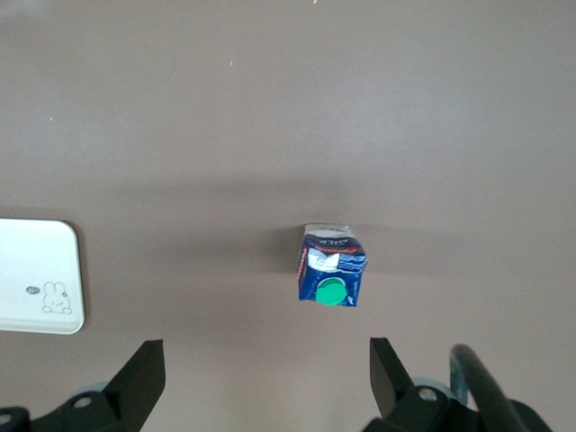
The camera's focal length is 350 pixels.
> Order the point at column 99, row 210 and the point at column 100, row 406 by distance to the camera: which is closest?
the point at column 100, row 406
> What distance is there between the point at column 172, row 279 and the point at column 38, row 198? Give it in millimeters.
280 mm
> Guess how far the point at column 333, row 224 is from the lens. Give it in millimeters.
579 mm
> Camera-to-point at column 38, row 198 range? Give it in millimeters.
617 mm
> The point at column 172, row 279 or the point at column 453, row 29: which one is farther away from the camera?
the point at column 172, row 279
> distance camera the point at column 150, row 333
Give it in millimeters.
650 mm
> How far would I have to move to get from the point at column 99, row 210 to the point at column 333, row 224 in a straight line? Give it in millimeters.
410 mm
